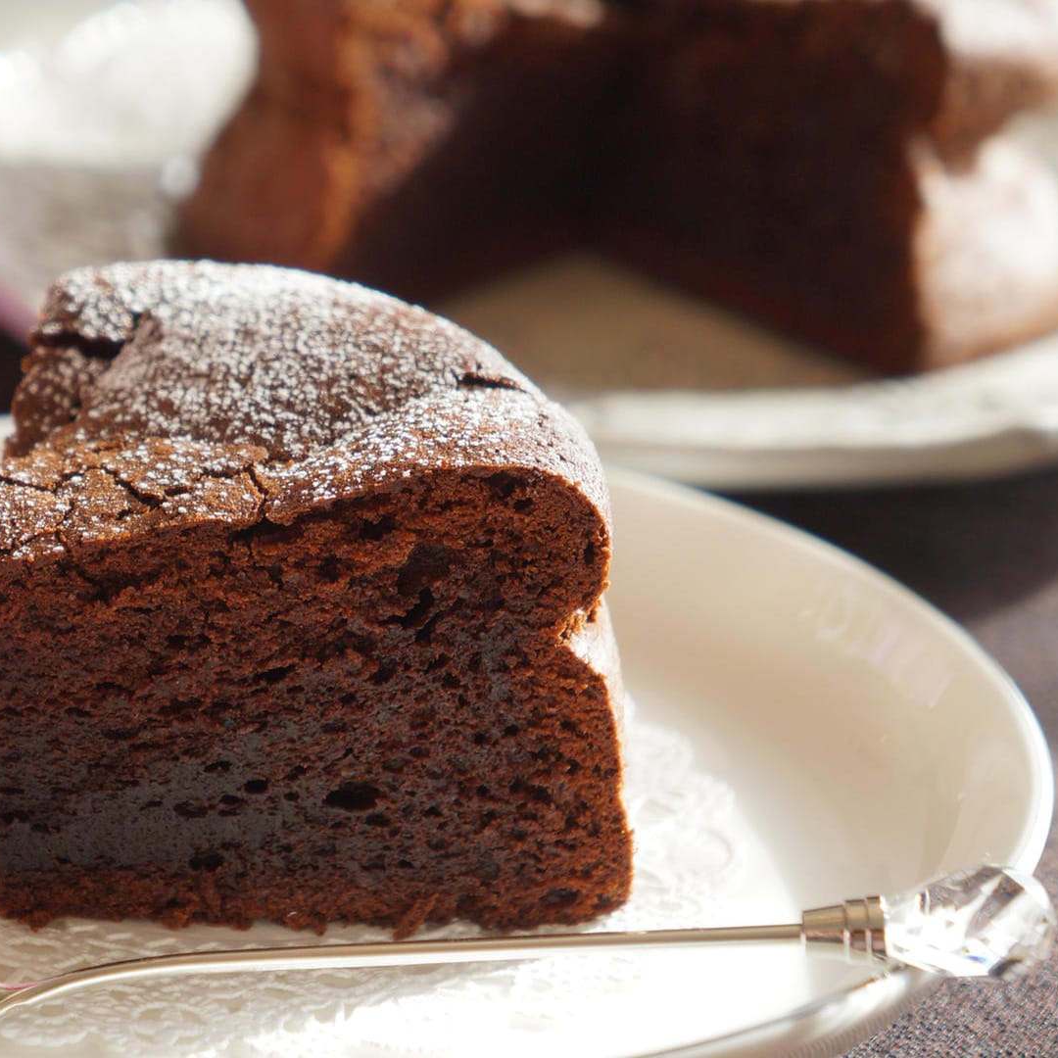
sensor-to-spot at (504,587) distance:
253 millimeters
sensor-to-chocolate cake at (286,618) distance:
254 millimeters
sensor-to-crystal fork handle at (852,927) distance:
226 millimeters
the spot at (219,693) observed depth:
258 millimeters
